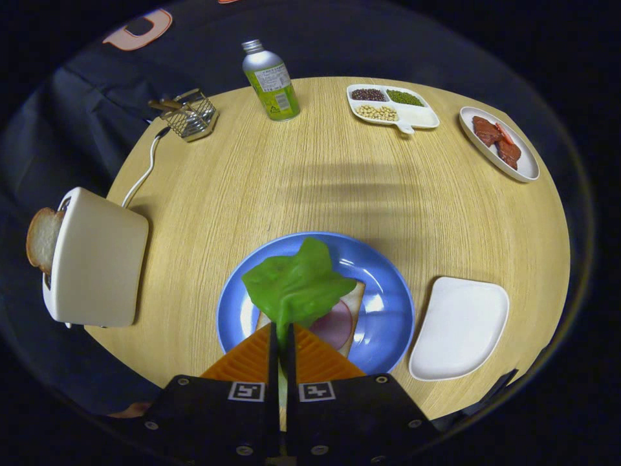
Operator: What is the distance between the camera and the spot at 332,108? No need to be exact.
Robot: 0.34 meters
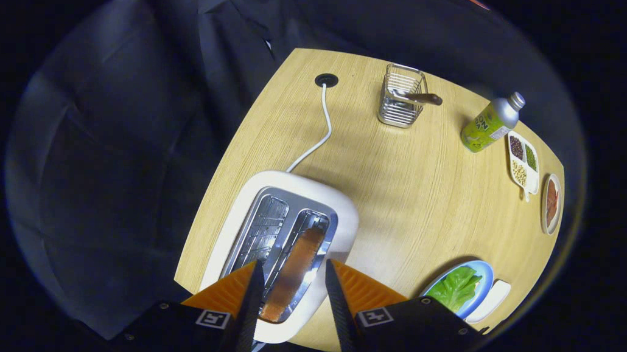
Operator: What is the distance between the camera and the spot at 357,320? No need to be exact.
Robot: 0.06 meters
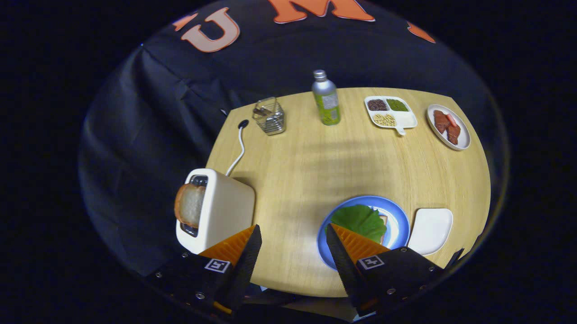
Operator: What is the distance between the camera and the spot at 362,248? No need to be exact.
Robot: 0.08 meters
